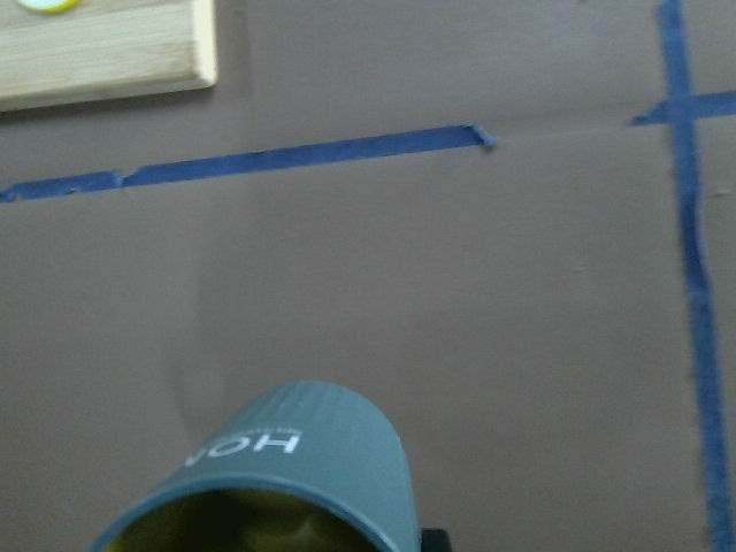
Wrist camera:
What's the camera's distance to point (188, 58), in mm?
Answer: 249 millimeters.
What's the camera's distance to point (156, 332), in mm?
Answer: 272 millimeters.
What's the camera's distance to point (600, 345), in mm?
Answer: 231 millimeters.
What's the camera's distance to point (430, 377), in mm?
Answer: 244 millimeters.
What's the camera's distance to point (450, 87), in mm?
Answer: 242 millimeters.
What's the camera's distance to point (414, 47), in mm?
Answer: 245 millimeters.
